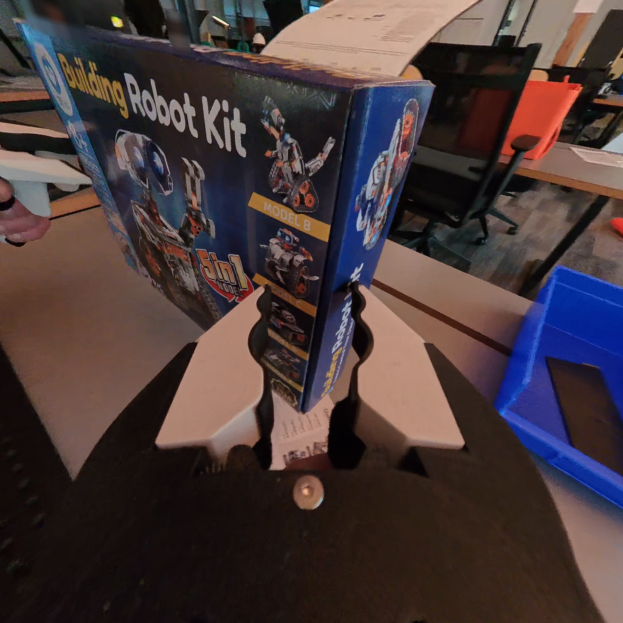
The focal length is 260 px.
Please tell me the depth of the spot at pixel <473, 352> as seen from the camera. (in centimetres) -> Approx. 42.1 cm
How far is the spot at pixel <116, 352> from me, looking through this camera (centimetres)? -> Approx. 39.3 cm
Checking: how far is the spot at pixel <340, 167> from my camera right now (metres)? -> Approx. 0.095 m
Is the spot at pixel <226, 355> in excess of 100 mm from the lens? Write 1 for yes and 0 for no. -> 0
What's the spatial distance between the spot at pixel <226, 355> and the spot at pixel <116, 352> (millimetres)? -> Approx. 409 mm
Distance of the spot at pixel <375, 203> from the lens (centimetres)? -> Approx. 12.2 cm
